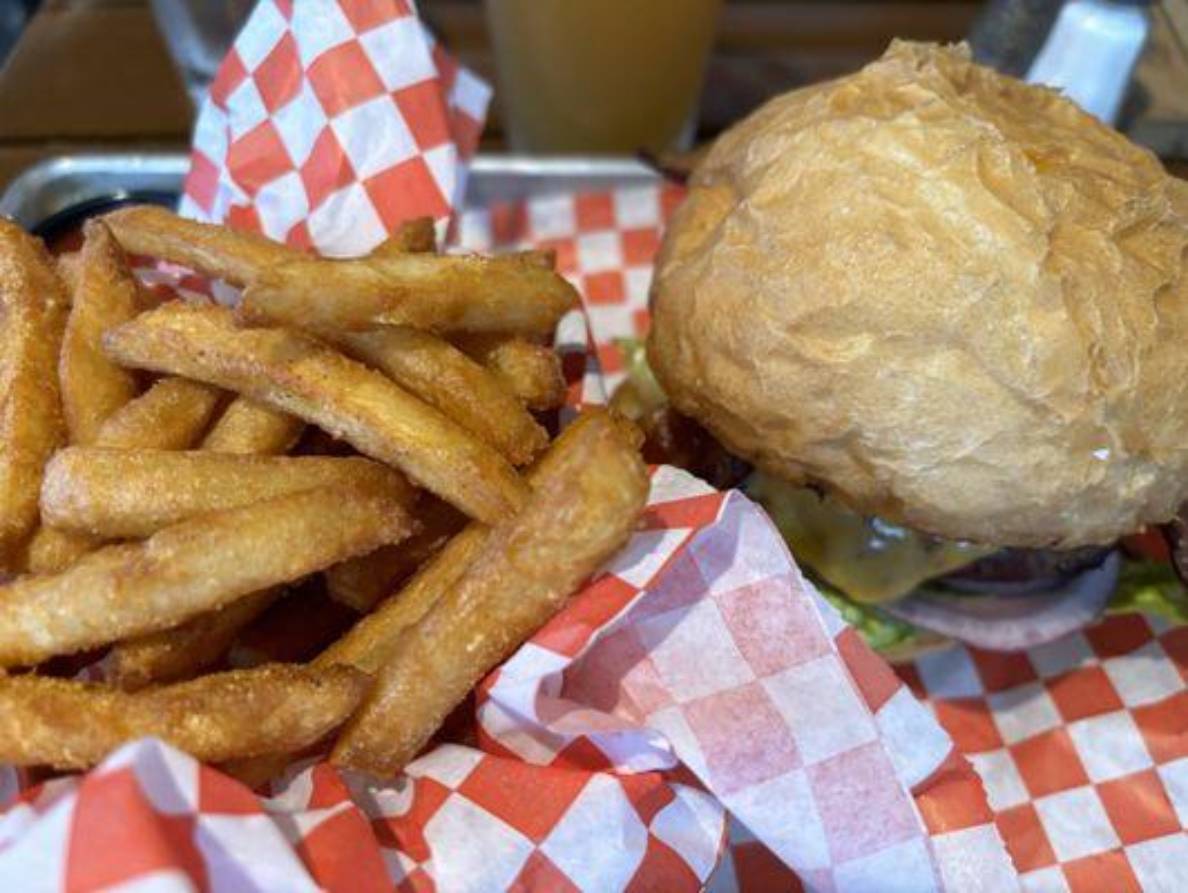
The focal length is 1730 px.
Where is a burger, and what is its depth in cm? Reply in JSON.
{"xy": [939, 347], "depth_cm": 31.5}
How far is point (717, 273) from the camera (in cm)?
33.8
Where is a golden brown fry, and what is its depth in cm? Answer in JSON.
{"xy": [327, 398], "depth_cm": 29.1}
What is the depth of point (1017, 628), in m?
0.383
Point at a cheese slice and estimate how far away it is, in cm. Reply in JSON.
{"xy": [856, 543], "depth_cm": 36.9}
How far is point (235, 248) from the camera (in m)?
0.311
